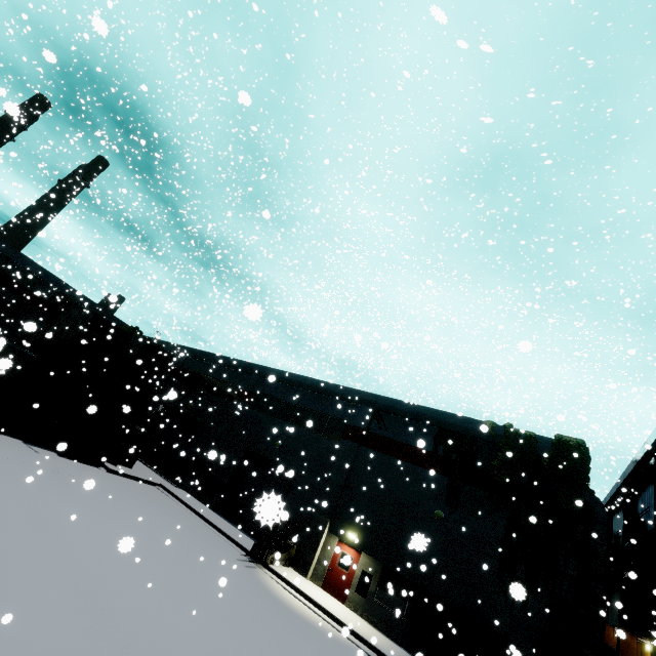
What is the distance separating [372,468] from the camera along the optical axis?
1939 cm

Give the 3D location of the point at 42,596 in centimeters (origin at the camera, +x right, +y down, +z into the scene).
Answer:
(-623, 585, 716)

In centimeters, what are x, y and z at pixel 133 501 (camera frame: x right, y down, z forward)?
(-996, 891, 1681)

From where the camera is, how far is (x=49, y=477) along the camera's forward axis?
1437 centimetres

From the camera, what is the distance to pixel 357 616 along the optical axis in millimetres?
15477

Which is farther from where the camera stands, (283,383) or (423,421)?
(283,383)

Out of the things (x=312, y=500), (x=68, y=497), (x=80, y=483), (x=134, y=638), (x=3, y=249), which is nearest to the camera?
(x=134, y=638)

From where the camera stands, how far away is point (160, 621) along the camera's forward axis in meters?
8.32

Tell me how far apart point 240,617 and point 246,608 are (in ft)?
3.13

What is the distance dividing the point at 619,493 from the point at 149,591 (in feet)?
125

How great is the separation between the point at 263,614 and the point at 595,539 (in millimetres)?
14318

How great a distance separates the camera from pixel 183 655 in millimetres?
7527

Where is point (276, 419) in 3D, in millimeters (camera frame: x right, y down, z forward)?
(-3886, 6887, 24625)

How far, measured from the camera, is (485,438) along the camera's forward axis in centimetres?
1752

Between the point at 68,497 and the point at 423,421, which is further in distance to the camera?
the point at 423,421

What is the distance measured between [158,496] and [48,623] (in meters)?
15.2

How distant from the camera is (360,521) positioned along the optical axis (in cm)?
1803

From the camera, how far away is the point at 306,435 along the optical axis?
22688 mm

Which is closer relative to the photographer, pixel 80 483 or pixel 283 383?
pixel 80 483

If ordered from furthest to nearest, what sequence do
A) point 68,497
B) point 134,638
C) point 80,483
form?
point 80,483
point 68,497
point 134,638

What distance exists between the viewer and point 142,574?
1016 cm

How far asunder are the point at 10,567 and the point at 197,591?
214 inches

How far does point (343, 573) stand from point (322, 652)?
6378 millimetres
